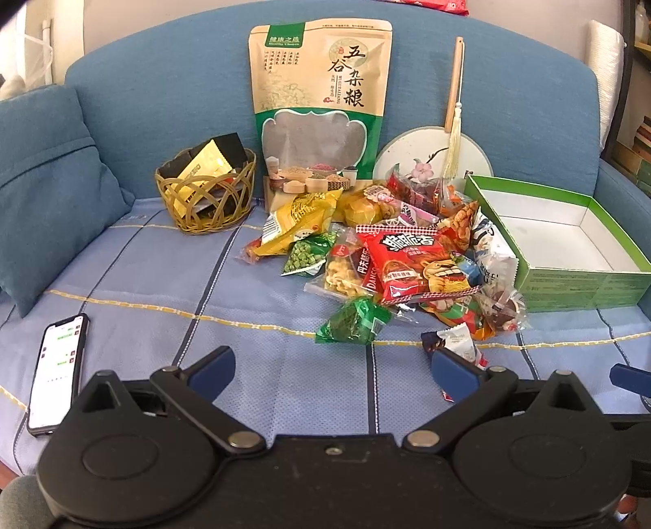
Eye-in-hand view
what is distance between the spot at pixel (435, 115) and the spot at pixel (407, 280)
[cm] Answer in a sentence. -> Going straight from the spot at pixel (435, 115) to the spot at pixel (407, 280) covers 28.4 centimeters.
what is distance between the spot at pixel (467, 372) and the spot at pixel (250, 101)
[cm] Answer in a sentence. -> Going straight from the spot at pixel (467, 372) to the spot at pixel (250, 101) covers 43.3 centimeters.
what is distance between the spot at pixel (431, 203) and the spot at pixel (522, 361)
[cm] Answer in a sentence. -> Going straight from the spot at pixel (431, 203) to the spot at pixel (522, 361) covers 23.5 centimeters.
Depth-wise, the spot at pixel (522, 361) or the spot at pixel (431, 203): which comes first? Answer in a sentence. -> For the spot at pixel (522, 361) versus the spot at pixel (431, 203), closer to the camera is the spot at pixel (522, 361).
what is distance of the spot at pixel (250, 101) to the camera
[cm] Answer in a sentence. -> The camera sees the spot at pixel (250, 101) at a depth of 37.2 centimeters.
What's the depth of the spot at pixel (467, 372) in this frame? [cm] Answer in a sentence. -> The estimated depth of the spot at pixel (467, 372) from the camera is 10.2 centimeters.
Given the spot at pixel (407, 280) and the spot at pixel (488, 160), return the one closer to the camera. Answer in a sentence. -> For the spot at pixel (407, 280) versus the spot at pixel (488, 160), closer to the camera is the spot at pixel (407, 280).
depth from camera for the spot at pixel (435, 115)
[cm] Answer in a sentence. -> Along the camera's viewing axis, the spot at pixel (435, 115) is 37.6 centimeters out.
